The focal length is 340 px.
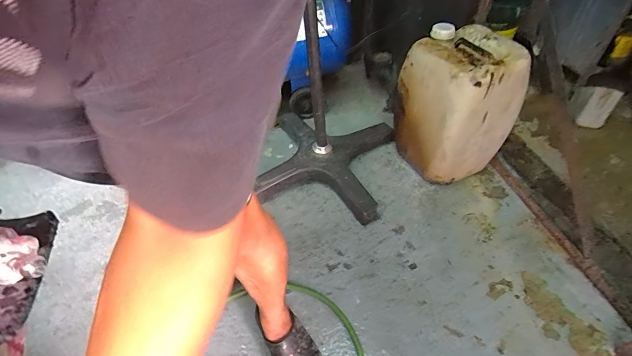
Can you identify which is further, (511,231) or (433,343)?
(511,231)

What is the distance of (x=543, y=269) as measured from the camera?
39.93 inches

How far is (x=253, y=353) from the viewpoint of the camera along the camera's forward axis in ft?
2.89

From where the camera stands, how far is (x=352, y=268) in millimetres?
1039

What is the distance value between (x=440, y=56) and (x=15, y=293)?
1.04 m

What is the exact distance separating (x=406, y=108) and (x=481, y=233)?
475 mm

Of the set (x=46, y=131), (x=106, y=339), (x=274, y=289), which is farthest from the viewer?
(x=274, y=289)

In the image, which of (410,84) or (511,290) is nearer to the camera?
(511,290)

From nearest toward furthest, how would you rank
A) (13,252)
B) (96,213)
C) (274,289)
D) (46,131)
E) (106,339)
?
(106,339)
(46,131)
(13,252)
(274,289)
(96,213)

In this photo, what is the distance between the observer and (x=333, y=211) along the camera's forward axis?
118.3 centimetres

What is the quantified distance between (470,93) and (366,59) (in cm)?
94.4

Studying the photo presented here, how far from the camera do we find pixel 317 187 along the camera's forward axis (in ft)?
4.07

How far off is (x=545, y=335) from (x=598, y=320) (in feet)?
0.53

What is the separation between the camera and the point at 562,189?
3.676 feet

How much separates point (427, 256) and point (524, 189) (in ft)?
1.49

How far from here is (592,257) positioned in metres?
1.01

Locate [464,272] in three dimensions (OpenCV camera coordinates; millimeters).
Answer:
(431, 276, 1003)

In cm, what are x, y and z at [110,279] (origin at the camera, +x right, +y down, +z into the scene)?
(-14.9, 7.4, 25.0)

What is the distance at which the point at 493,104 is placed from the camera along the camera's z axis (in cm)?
96.3

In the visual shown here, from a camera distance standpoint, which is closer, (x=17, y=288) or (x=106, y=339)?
(x=106, y=339)

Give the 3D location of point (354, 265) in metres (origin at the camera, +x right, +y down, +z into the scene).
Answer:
(0.118, 0.265, 1.045)

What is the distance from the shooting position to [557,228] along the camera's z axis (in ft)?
3.48

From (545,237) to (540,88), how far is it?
706 mm
